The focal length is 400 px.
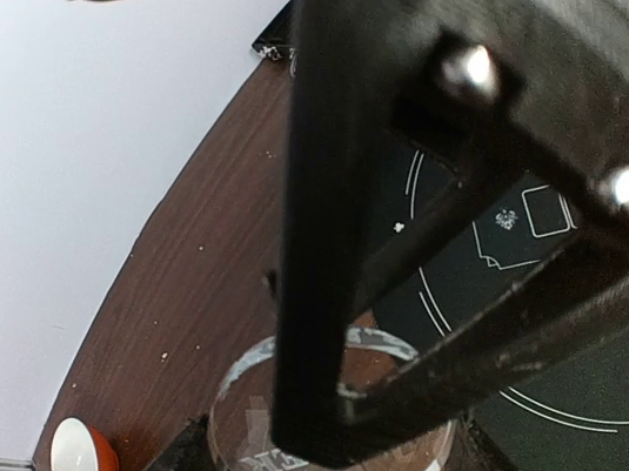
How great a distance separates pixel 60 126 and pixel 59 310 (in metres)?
0.266

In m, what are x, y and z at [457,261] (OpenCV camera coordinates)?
(0.122, 0.022, 0.321)

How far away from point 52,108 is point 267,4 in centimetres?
36.5

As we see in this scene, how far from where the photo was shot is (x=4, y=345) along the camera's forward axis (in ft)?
1.441

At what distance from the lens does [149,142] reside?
51.9 centimetres

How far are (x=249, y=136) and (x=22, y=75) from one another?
1.017ft

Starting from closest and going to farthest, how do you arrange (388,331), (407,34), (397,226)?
(407,34)
(388,331)
(397,226)

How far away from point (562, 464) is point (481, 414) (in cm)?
7.8

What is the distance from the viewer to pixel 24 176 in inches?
15.83

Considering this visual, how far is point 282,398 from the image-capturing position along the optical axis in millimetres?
59

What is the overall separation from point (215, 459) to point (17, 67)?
0.487 m

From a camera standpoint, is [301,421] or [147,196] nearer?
[301,421]

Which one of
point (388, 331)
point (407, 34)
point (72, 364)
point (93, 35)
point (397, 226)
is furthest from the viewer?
point (72, 364)

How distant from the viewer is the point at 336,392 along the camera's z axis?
57 mm

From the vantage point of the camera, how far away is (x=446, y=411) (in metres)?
0.056

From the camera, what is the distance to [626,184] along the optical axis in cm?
3.6

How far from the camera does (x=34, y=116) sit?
1.267ft

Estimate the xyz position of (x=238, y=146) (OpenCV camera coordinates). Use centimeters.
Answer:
(-10.3, -12.0, 51.8)

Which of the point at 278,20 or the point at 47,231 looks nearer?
the point at 47,231

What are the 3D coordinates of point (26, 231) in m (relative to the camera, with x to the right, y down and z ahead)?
(-0.379, -0.005, 0.427)

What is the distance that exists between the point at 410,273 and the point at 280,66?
1.717 ft

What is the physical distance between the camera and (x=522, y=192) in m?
0.316

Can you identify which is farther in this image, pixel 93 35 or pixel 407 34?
pixel 93 35
